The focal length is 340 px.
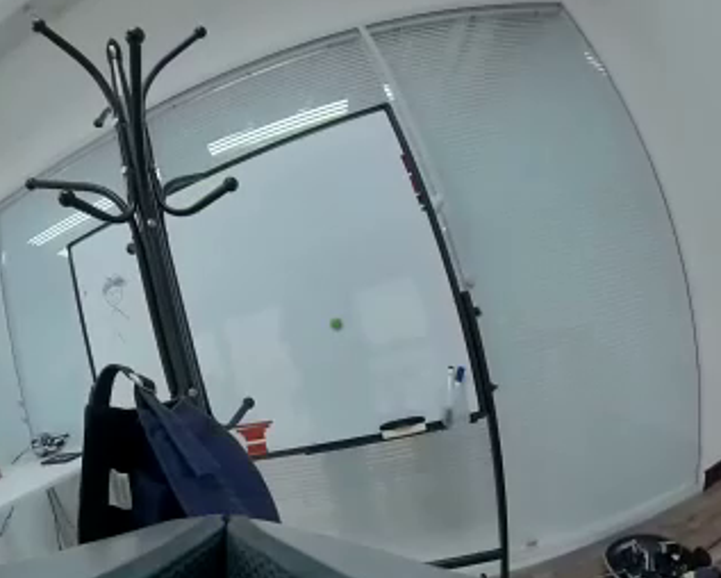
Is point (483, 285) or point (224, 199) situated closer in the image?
point (224, 199)

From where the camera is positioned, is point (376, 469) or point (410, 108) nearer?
point (376, 469)

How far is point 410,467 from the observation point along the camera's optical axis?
1.178m

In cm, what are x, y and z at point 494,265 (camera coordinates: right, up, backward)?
(49.1, 9.3, -132.8)

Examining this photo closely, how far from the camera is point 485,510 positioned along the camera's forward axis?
1.180 metres

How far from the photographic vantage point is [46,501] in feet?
3.090

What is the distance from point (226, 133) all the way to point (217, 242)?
26.98 inches

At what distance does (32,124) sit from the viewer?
1286mm

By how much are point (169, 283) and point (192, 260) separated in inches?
23.06

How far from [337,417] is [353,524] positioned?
0.601 m

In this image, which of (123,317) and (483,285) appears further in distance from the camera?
(483,285)

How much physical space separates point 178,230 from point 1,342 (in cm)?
139.6

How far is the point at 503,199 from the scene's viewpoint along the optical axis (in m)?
1.366

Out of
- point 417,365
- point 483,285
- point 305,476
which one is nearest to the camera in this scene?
point 417,365

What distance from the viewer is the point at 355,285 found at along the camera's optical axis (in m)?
0.928

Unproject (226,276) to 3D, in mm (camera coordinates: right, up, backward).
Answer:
(-371, 44, -926)

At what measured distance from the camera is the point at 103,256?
939mm

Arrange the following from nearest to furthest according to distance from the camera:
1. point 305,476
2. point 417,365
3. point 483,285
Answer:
point 417,365 < point 305,476 < point 483,285

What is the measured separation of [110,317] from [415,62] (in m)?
1.574

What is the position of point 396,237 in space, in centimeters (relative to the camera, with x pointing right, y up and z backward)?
(9.5, 13.2, -94.3)

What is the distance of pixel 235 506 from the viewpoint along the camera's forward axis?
0.544ft

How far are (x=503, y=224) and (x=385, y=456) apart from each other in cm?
94.8

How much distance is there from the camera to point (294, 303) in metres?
0.920
